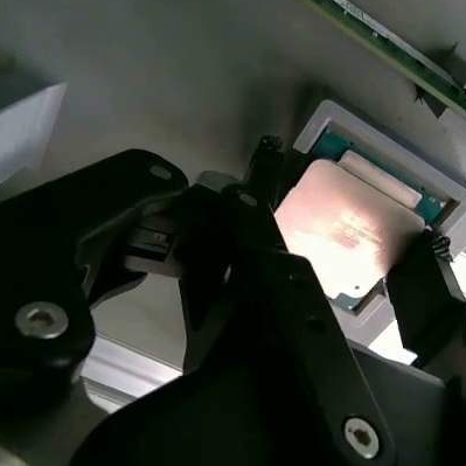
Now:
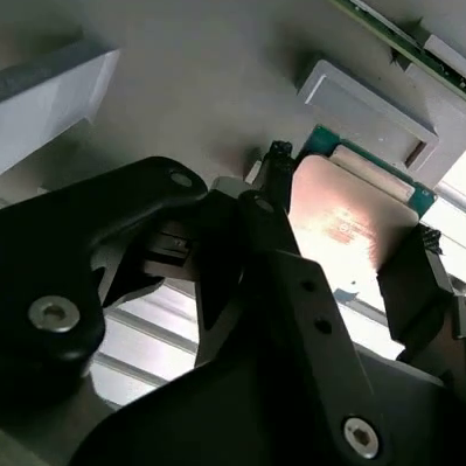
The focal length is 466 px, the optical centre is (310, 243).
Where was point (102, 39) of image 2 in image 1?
[41, 68]
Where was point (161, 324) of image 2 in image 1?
[136, 392]
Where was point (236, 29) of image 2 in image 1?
[215, 57]
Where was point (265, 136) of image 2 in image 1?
hidden
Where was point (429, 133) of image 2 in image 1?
[461, 189]
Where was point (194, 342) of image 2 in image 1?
hidden
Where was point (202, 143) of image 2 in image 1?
hidden
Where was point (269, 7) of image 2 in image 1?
[257, 29]
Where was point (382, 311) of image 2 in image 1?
hidden
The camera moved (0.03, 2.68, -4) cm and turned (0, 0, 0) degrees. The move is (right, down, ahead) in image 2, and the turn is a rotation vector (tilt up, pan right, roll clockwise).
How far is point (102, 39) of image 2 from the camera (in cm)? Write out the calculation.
Match in image 1: (41, 68)
Lens distortion: too large to triangulate
Estimated depth ≈ 17.8 cm
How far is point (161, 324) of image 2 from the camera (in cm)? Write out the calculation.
Match in image 1: (136, 392)
Lens distortion: small
Corrected for the turn = (136, 392) rotated by (0, 0, 0) degrees = (136, 392)
Shift in y = 392 − 324 = 68 px
Pixels from centre = 392 − 243 = 149 px
Depth = (focal length × move down − pixels from centre × move ahead) / shift = (466 × 2.68 − 149 × (-4)) / 68 = (1248.88 − (-596)) / 68 = 1844.88 / 68 = 27.1 cm
